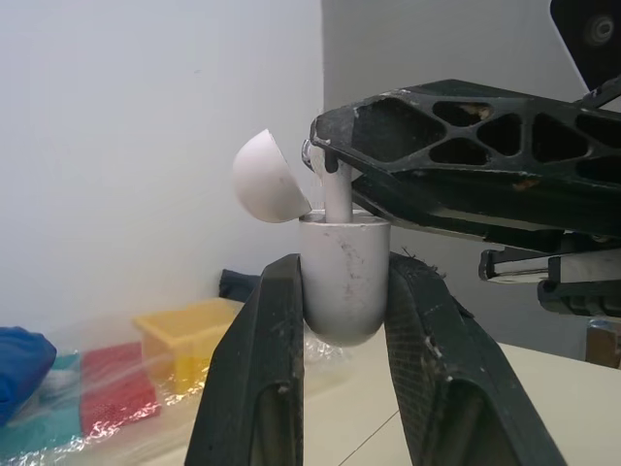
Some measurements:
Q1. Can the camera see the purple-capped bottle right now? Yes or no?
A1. No

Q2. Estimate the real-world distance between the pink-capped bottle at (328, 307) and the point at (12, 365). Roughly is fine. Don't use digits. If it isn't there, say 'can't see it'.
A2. can't see it

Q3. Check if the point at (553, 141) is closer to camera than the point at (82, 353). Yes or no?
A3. Yes

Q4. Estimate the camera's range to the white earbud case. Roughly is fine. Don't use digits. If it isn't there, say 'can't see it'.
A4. Eighty millimetres

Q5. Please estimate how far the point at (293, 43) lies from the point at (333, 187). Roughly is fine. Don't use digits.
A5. Nine hundred seven millimetres

